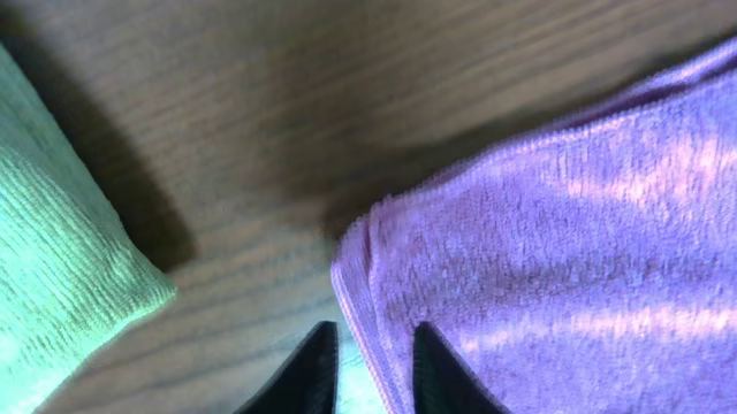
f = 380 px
Input: Looking at this photo, what's the depth of the cloth near (553, 253), in cm? Answer in JSON.
Output: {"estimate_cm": 15.5}
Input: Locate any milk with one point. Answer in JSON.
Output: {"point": null}
